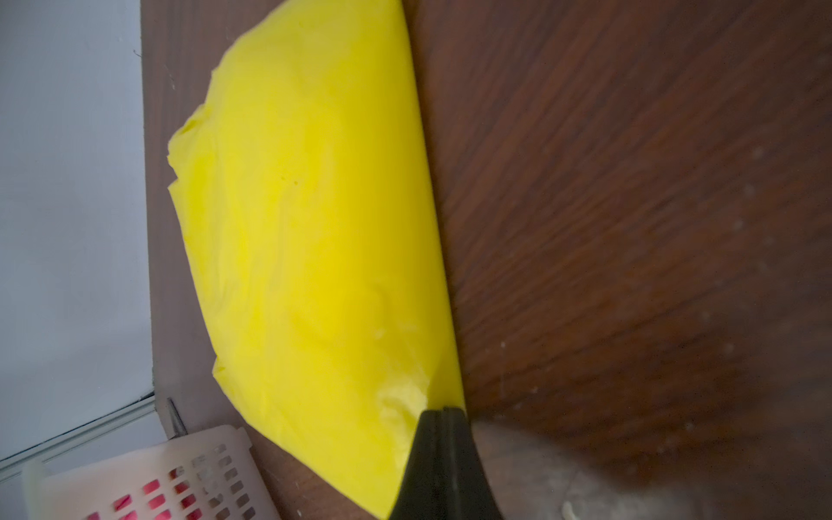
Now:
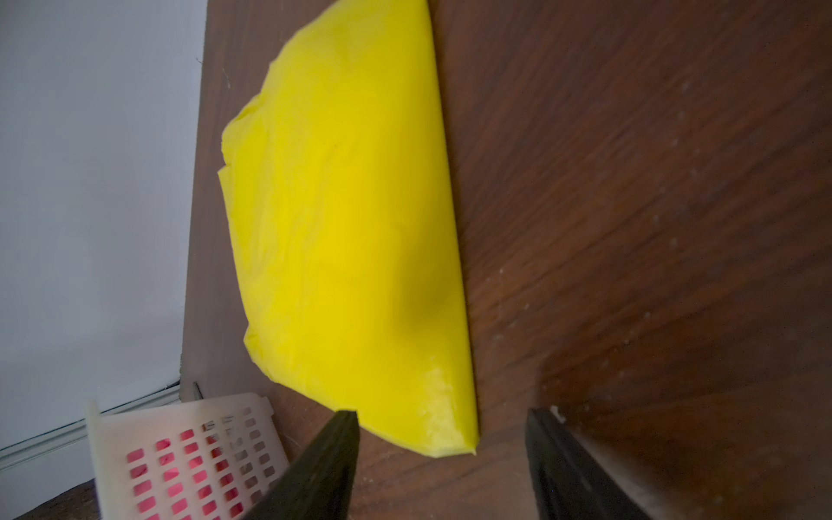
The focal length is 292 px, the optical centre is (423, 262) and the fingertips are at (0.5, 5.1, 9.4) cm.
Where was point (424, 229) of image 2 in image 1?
[409, 293]
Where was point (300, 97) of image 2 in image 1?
[247, 120]
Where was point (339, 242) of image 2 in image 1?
[306, 297]
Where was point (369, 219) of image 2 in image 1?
[340, 276]
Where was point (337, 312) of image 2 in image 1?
[309, 374]
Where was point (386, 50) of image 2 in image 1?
[351, 70]
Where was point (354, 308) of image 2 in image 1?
[328, 374]
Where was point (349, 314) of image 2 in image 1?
[323, 379]
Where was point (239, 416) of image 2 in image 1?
[212, 456]
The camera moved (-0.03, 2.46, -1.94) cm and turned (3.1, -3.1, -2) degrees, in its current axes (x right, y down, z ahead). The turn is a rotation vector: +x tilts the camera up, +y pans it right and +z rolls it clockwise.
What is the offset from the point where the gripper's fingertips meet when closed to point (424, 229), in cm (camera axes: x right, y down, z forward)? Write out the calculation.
Same point in image 1: (409, 293)
Lens distortion: small
With the camera's turn undone = (409, 293) rotated by (-3.1, 3.1, 2) degrees = (423, 309)
Disparity in y = 309 - 229 = 80 px
Pixels from centre = 309 - 262 = 47 px
Depth = (focal length × move down - pixels from centre × move ahead) / disparity = (292 × 2.46 - 47 × (-1.94)) / 80 = (718.32 - (-91.18)) / 80 = 809.5 / 80 = 10.1 cm
Right of the camera = (x - centre x) × depth / focal length = (424 - 423) × 10.1 / 292 = 0.0 cm
Down from the camera = (y - centre y) × depth / focal length = (229 - 262) × 10.1 / 292 = -1.1 cm
Offset = (right, down, depth) - fingertips = (0.0, -1.1, 10.1) - (0.5, 5.1, 9.4) = (-0.5, -6.2, 0.7) cm
Between the fingers? no
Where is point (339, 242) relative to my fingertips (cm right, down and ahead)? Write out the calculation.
Same point in image 1: (306, 297)
Lens distortion: small
With the camera's turn undone = (306, 297) rotated by (-3.1, 3.1, 2) degrees = (322, 308)
Disparity in y = 308 - 242 = 66 px
Pixels from centre = 308 - 262 = 46 px
Depth = (focal length × move down - pixels from centre × move ahead) / disparity = (292 × 2.46 - 46 × (-1.94)) / 66 = (718.32 - (-89.24)) / 66 = 807.56 / 66 = 12.2 cm
Right of the camera = (x - centre x) × depth / focal length = (339 - 423) × 12.2 / 292 = -3.5 cm
Down from the camera = (y - centre y) × depth / focal length = (242 - 262) × 12.2 / 292 = -0.8 cm
Offset = (right, down, depth) - fingertips = (-3.5, -0.8, 12.2) - (0.5, 5.1, 9.4) = (-4.0, -5.9, 2.8) cm
Between the fingers? no
